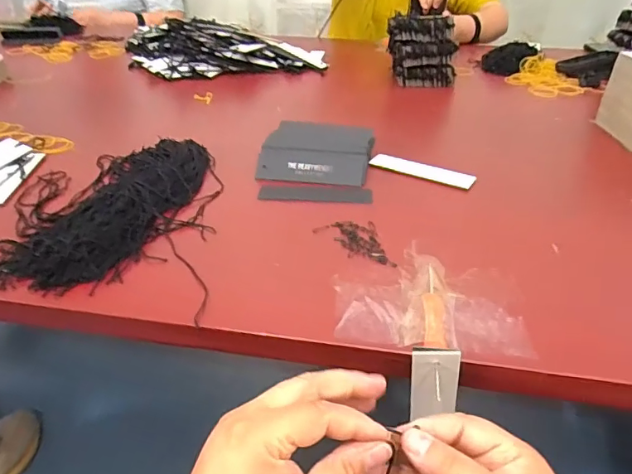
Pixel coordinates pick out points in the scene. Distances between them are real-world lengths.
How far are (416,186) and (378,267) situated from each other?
173mm

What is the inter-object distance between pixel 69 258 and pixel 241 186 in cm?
20.5

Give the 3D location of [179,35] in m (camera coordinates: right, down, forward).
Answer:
(-0.272, -0.401, 0.961)

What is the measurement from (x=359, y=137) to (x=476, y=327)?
316mm

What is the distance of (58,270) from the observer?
407 mm

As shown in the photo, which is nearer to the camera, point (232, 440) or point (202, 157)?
point (232, 440)

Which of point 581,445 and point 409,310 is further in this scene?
point 581,445

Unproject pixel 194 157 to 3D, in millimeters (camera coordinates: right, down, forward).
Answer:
(-147, -96, 585)

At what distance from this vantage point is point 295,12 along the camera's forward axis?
1865 millimetres

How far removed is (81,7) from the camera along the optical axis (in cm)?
148.3

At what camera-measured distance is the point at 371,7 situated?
4.310ft

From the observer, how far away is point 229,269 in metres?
0.425

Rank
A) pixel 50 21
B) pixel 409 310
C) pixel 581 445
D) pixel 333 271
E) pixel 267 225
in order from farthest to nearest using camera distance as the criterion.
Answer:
pixel 50 21, pixel 581 445, pixel 267 225, pixel 333 271, pixel 409 310

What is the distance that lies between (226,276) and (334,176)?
0.205 meters

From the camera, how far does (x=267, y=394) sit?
10.31 inches

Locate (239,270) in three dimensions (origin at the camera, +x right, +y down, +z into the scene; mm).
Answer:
(-67, 30, 425)

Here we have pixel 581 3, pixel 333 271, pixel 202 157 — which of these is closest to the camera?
pixel 333 271

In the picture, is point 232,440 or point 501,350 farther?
point 501,350

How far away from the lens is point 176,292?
398mm

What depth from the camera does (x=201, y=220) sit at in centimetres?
49.8

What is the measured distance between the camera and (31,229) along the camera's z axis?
18.29 inches

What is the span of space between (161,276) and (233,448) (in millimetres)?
224

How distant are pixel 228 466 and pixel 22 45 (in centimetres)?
123.1
